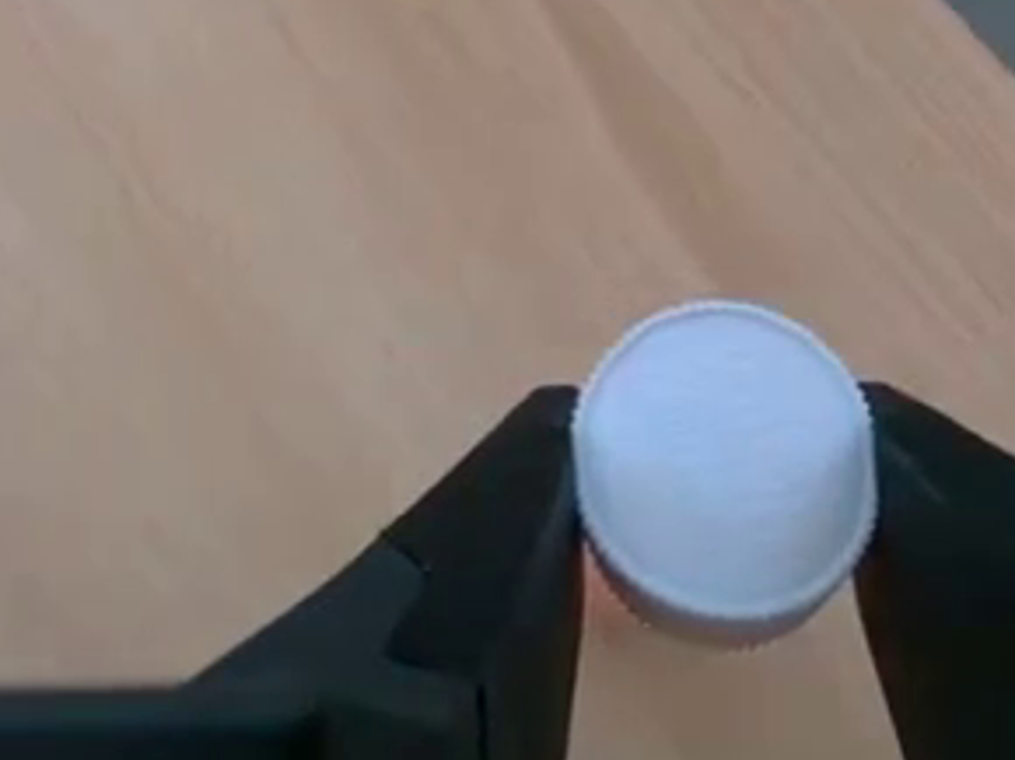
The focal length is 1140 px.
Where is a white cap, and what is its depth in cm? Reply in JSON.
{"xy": [722, 429], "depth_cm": 9.1}
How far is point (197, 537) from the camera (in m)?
0.143
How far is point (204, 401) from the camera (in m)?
0.149
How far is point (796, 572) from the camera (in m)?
0.087
